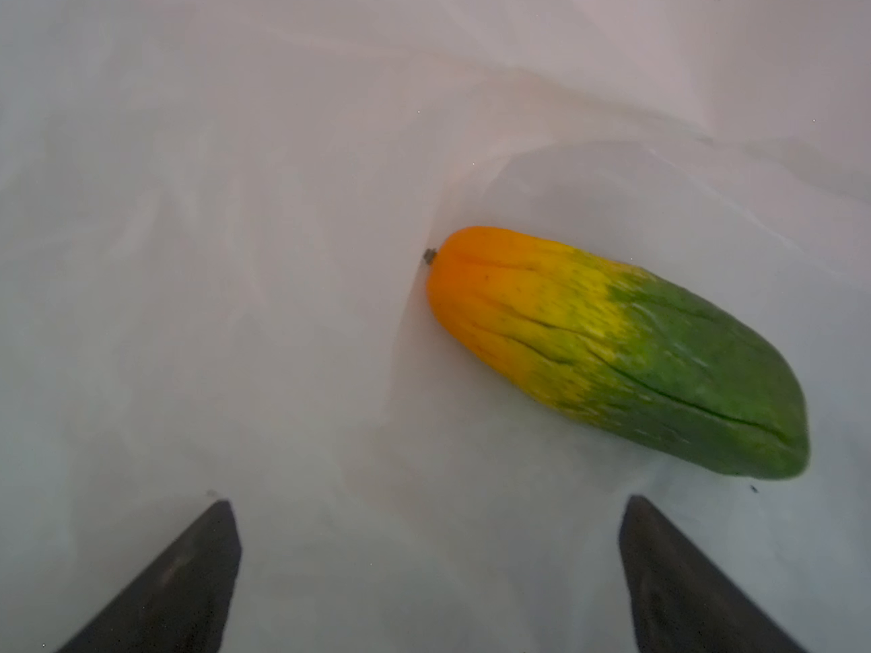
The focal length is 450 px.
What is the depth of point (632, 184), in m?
0.223
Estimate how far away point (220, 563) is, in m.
0.089
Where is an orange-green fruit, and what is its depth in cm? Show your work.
Position in the image: (612, 345)
Edge pixels: (592, 425), (648, 272)
Span in the image = sqrt((648 - 592)**2 + (425 - 272)**2) = 163 px
Real span ~ 4.8 cm
Distance = focal length * real span / span in the image = 450 * 4.8 / 163 = 13.3 cm
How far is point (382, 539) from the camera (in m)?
0.136
